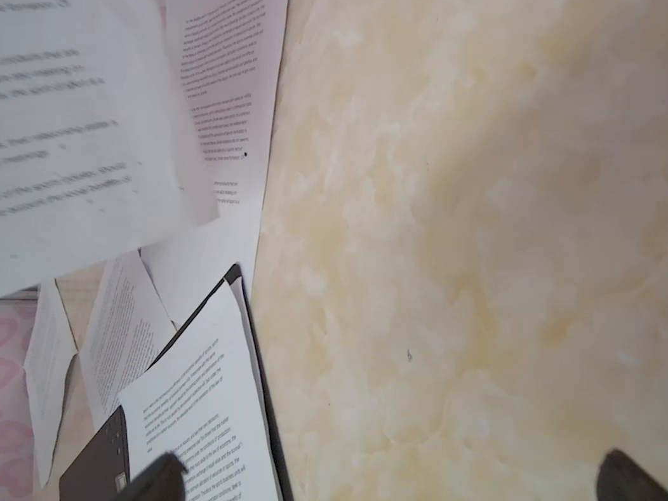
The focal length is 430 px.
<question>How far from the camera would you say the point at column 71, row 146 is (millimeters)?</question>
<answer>Maybe 196 mm.</answer>
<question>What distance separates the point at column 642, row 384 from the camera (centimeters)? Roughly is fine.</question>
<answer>Roughly 12 cm from the viewpoint.</answer>
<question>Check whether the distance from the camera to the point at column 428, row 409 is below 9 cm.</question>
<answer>No.</answer>
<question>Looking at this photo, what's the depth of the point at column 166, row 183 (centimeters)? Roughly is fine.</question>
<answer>21 cm.</answer>
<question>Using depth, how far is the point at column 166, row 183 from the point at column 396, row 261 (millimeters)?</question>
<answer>roughly 114 mm</answer>
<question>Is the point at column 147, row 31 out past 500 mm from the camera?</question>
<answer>No.</answer>
